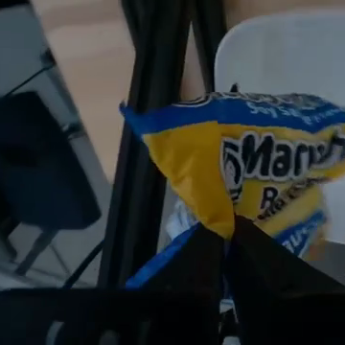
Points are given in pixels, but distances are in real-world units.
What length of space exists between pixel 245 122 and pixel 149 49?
8.7 cm

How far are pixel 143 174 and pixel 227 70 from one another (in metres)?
0.072

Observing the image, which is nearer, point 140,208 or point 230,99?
point 230,99

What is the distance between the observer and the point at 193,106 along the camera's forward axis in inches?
3.74

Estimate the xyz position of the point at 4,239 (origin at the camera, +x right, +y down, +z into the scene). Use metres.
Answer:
(-0.270, 0.108, 0.519)

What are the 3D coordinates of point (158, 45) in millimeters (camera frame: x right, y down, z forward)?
(-7, -65, 159)

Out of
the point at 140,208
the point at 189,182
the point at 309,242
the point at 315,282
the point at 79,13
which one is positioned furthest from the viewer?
the point at 79,13

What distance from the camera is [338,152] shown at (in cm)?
11.1

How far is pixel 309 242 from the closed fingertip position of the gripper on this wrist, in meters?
0.039

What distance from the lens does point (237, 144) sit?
0.095 metres

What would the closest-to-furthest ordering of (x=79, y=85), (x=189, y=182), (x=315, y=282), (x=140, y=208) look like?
(x=315, y=282)
(x=189, y=182)
(x=140, y=208)
(x=79, y=85)

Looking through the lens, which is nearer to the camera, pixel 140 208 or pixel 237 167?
pixel 237 167

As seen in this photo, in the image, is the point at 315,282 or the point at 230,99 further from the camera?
the point at 230,99

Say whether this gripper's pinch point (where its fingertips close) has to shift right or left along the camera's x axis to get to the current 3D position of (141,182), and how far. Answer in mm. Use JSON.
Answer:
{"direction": "left", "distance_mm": 33}

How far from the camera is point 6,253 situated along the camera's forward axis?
529 millimetres

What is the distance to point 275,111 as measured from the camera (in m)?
0.100

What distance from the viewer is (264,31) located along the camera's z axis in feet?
0.492

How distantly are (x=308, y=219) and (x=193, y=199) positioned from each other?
0.057 m

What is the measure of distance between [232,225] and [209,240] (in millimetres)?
12

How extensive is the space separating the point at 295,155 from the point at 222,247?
0.044 m

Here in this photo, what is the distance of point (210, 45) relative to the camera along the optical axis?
0.745 ft

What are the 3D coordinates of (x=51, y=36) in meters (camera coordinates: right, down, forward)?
(-0.115, -0.129, 0.304)

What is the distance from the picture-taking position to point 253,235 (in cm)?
8.4

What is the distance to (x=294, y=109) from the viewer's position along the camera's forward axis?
4.08 inches

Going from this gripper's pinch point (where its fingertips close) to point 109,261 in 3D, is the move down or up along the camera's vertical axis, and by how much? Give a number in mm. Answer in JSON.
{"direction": "down", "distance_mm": 22}

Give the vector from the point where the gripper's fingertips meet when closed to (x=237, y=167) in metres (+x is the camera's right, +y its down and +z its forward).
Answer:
(0.002, -0.022, -0.011)

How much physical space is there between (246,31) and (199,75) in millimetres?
105
